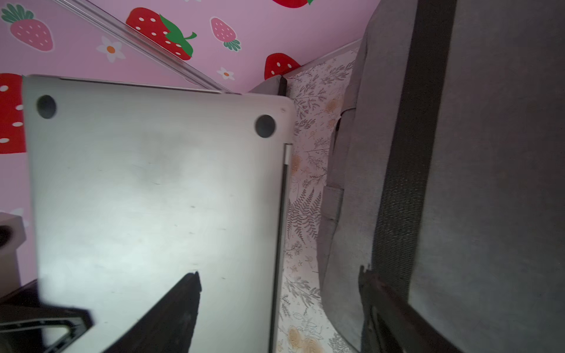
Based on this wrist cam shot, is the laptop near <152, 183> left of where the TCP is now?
yes
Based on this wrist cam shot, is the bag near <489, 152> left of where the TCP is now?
no
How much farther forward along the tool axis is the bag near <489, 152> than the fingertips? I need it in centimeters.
around 7.9 centimeters
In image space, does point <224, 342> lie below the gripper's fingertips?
yes
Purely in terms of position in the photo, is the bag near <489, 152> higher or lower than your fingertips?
higher
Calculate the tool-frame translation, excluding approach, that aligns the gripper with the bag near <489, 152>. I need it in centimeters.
15.8 centimeters right, 3.4 centimeters up
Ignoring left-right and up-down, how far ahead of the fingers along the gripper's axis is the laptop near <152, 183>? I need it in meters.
around 0.067 meters
